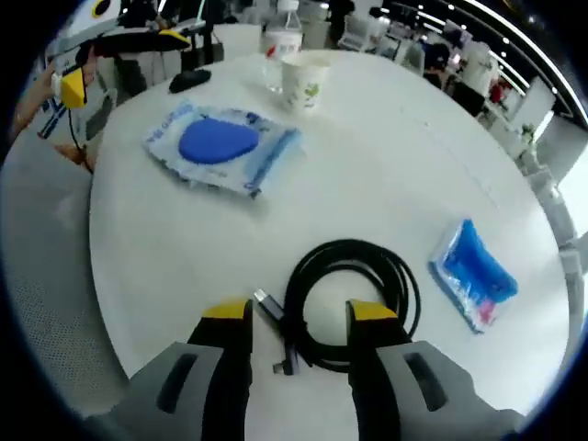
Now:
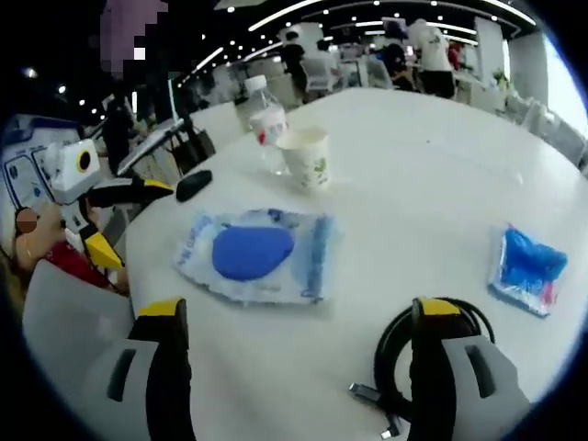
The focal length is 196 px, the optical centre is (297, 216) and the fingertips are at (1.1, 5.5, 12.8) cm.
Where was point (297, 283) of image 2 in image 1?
[245, 176]
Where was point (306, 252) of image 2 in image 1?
[265, 153]
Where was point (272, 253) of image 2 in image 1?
[234, 145]
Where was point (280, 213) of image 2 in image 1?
[257, 118]
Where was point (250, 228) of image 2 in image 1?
[225, 122]
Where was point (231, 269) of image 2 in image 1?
[191, 151]
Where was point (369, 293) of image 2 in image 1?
[308, 211]
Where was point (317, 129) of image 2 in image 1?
[325, 59]
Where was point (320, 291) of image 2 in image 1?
[260, 183]
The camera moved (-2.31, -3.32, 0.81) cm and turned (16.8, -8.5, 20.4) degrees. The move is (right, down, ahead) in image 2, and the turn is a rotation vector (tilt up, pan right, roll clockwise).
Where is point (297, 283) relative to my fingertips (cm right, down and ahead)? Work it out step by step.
In image 1: (245, 176)
Lens distortion: too large to triangulate
Estimated depth: about 17.4 cm
Right of the camera: about -0.1 cm
Down from the camera: about 6.2 cm
Offset = (right, down, depth) - fingertips = (-0.1, 6.2, 17.4) - (1.1, 5.5, 12.8) = (-1.2, 0.7, 4.6) cm
Between the fingers? no
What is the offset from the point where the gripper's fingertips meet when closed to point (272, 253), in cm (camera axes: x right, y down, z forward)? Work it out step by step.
In image 1: (234, 145)
Lens distortion: too large to triangulate
Estimated depth: about 20.7 cm
Right of the camera: about -2.8 cm
Down from the camera: about 3.9 cm
Offset = (right, down, depth) - fingertips = (-2.8, 3.9, 20.7) - (1.1, 5.5, 12.8) = (-3.9, -1.6, 7.9) cm
Between the fingers? no
